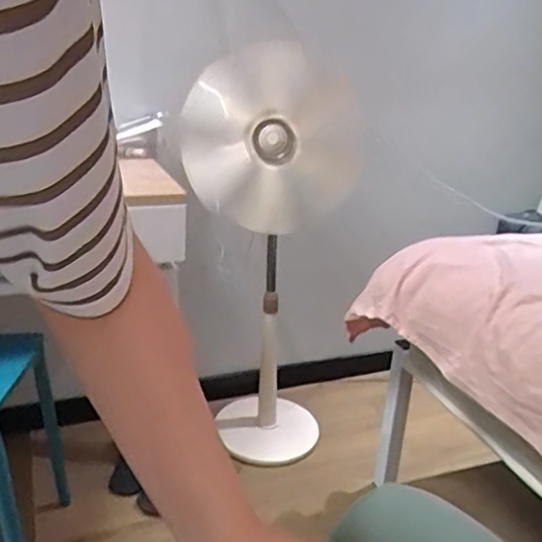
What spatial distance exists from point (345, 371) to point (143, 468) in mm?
1403

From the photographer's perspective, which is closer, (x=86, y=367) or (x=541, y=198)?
(x=86, y=367)

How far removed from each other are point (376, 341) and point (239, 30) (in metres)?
0.774

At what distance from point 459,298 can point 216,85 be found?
0.714 m

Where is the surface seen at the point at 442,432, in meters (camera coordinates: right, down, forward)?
(0.465, 0.438, 1.641)

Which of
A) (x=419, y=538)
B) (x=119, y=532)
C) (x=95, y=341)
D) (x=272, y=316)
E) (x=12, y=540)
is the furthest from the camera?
(x=272, y=316)

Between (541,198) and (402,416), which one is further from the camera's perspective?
(541,198)

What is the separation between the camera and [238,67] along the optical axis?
1310 mm

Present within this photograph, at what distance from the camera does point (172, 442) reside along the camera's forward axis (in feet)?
1.160

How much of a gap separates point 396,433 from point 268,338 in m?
0.379

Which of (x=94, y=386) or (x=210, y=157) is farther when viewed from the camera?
(x=210, y=157)

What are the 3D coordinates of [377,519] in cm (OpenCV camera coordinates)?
(7.7, 18.1, 44.0)

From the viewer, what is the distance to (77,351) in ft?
1.219

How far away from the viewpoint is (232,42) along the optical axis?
1.317 metres

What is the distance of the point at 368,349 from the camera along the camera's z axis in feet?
4.928

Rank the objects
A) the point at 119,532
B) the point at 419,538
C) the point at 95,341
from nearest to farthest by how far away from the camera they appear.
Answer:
the point at 95,341
the point at 419,538
the point at 119,532

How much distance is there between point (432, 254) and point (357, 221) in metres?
0.376

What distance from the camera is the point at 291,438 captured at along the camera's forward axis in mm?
1548

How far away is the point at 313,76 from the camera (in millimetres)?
1473

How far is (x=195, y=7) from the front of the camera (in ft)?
4.343

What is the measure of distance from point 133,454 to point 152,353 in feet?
0.209

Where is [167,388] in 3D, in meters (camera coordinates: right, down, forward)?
(-0.061, 0.069, 0.356)

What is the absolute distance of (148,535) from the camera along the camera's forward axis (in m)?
1.285
